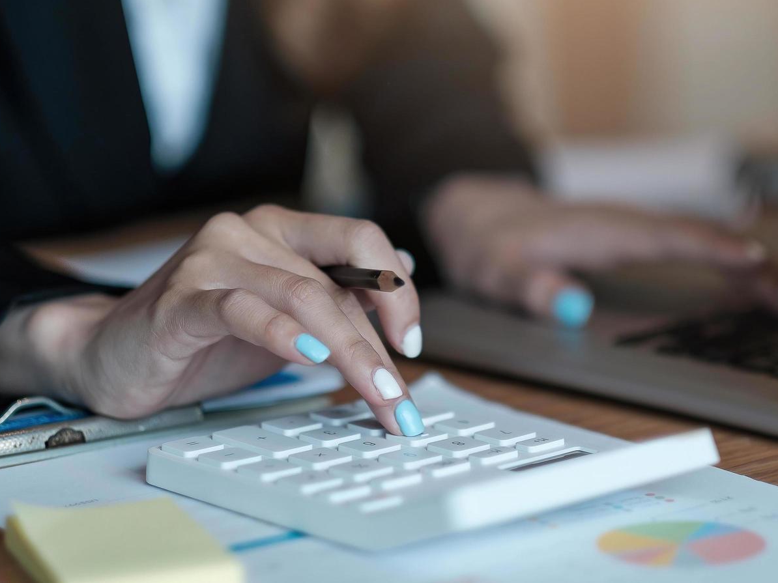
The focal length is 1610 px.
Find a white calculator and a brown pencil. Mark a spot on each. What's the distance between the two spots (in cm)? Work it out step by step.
White calculator: at (416, 469), depth: about 50.4 cm
Brown pencil: at (364, 278), depth: about 57.2 cm
Gap across the image: about 6.3 cm
Depth gap = 57.2 - 50.4 = 6.8 cm
Straight-line distance = sqrt(gap across the image^2 + depth gap^2) = sqrt(6.3^2 + 6.8^2) = 9.3 cm
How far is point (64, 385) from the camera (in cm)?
60.2
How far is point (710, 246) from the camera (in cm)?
79.2
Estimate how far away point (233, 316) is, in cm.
54.9
